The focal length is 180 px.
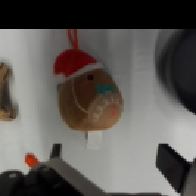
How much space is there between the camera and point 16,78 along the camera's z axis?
30.2 cm

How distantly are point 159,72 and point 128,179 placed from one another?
22.1 centimetres

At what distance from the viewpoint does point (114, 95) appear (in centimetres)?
26.7

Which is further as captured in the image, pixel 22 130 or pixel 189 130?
pixel 189 130

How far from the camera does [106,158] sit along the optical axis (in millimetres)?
355

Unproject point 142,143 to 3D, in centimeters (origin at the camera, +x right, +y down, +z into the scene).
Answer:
(8.8, 9.3, 36.3)

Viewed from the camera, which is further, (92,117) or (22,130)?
(22,130)

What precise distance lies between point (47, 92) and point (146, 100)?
0.184 m

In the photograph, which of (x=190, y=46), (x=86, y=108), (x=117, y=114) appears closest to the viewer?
(x=86, y=108)

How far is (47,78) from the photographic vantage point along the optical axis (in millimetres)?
312

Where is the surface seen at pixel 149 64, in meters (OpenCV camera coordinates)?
(0.089, -0.058, 0.342)

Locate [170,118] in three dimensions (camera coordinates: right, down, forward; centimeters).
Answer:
(13.8, 4.2, 36.5)

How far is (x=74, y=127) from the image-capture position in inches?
10.45

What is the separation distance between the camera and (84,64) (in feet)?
0.870

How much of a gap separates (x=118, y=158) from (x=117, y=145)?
1.18 inches

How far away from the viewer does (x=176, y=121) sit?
36.8 cm

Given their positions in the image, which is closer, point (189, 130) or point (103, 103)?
point (103, 103)

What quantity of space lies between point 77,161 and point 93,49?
213 millimetres

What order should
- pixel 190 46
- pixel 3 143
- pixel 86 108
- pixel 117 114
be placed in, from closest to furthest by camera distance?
1. pixel 86 108
2. pixel 117 114
3. pixel 3 143
4. pixel 190 46

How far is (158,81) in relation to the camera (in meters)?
0.350

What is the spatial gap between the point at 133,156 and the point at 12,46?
306mm

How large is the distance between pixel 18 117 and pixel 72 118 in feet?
0.401

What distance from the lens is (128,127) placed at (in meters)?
0.353
